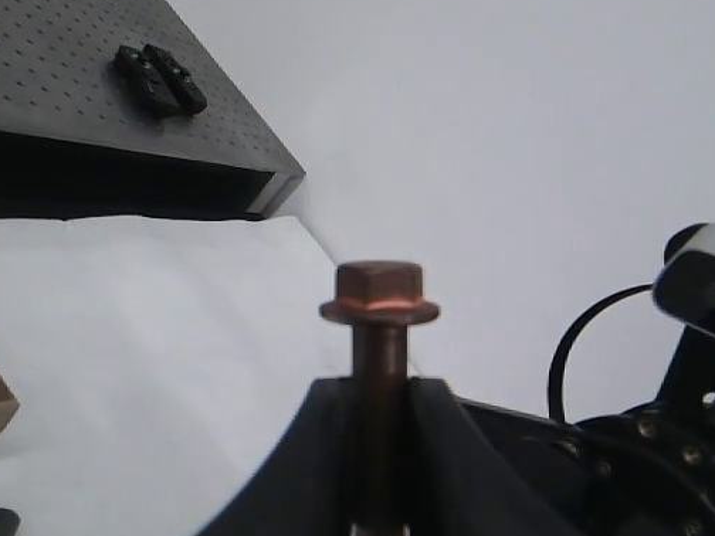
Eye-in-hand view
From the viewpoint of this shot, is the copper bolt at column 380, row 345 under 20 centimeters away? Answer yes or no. yes
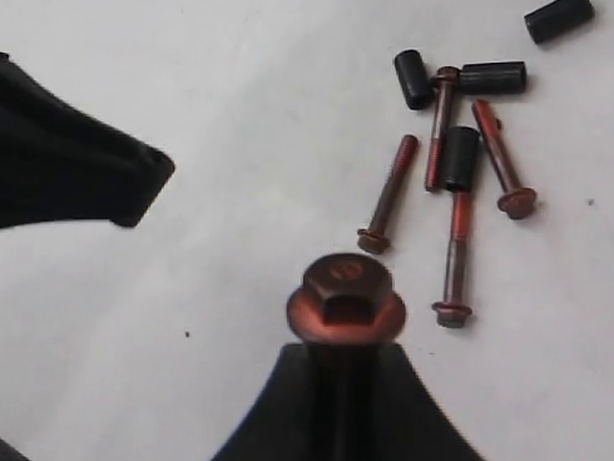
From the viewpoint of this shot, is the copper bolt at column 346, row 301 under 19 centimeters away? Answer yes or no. yes
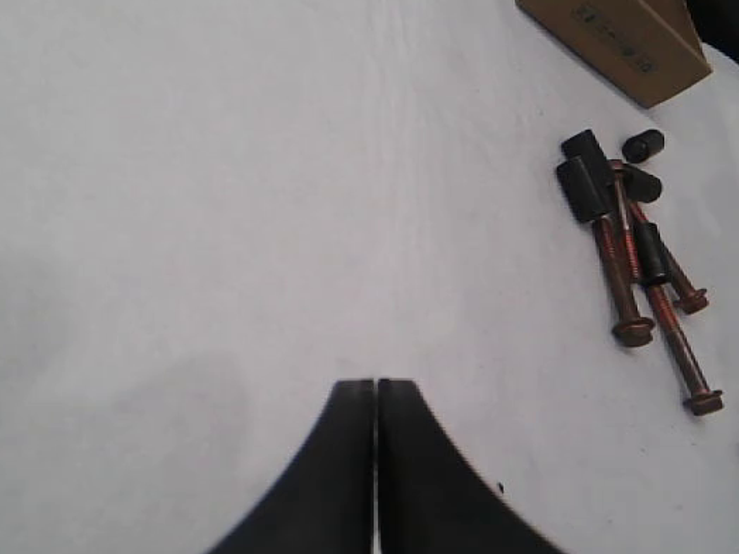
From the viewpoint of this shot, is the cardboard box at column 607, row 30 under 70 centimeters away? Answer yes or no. yes
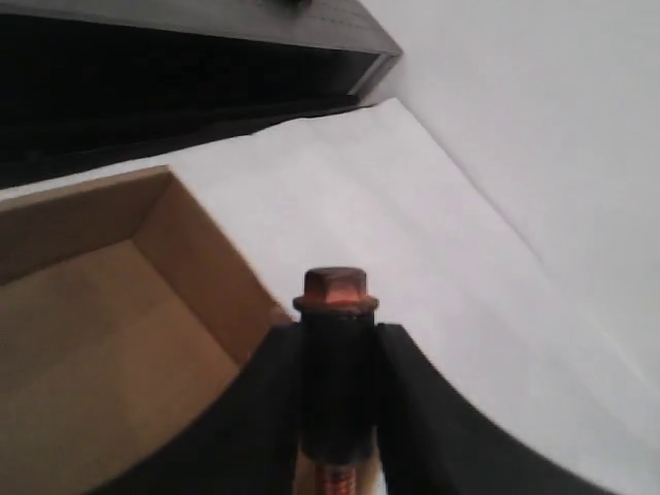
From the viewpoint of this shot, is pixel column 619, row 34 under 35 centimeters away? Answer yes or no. no
